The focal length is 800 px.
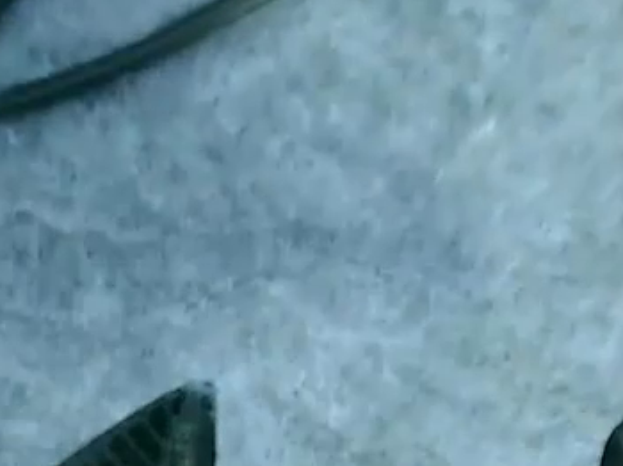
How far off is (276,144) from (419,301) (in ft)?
0.122

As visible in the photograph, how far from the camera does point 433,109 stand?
14.0 cm

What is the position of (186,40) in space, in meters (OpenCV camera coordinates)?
(-0.021, -0.032, 0.133)

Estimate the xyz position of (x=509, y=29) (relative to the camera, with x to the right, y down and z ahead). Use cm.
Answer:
(3.4, -3.5, 14.0)

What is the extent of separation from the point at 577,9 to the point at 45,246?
0.325 feet

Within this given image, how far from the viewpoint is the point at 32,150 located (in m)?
0.132

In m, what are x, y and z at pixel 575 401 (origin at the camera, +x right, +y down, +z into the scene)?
(0.048, 0.031, 0.147)

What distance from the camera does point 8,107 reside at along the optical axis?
12.9cm

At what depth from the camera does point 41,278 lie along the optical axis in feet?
0.437

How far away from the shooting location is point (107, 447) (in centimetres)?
10.4

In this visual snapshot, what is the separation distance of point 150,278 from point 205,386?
2.1cm

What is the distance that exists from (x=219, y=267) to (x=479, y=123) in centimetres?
5.1

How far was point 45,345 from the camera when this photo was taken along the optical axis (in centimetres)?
13.4

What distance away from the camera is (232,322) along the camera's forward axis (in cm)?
13.8

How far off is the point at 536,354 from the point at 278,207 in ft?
0.176

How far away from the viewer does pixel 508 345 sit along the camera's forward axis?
0.144m

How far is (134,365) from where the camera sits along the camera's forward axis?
13.6 cm
